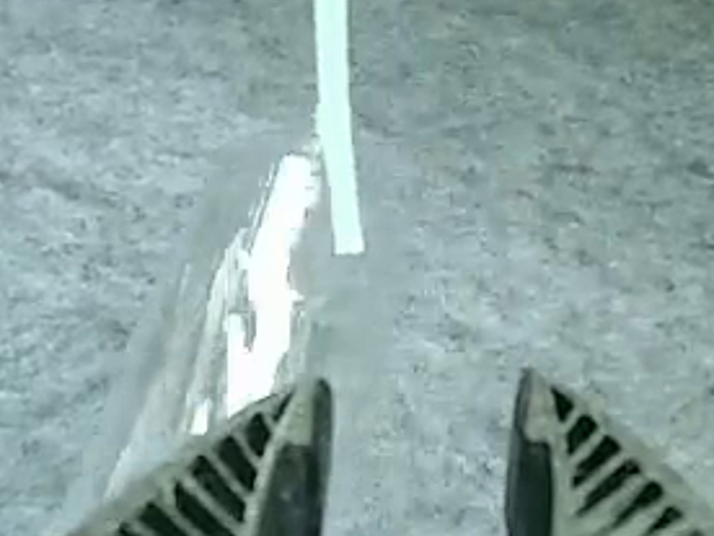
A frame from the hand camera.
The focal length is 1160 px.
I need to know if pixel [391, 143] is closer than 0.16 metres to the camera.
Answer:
no
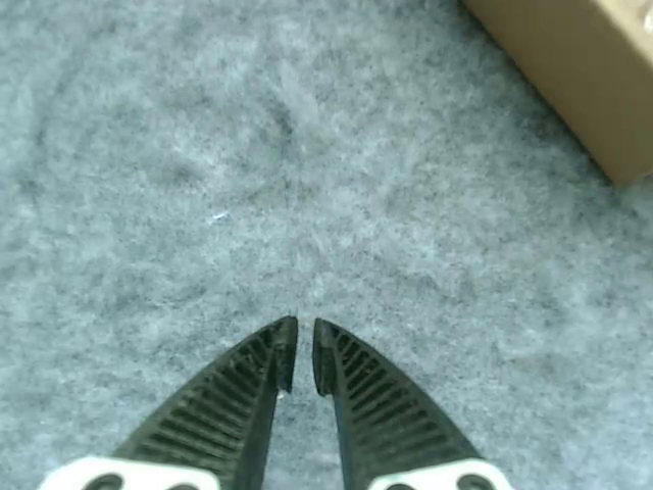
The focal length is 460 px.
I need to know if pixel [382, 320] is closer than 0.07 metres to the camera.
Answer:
no
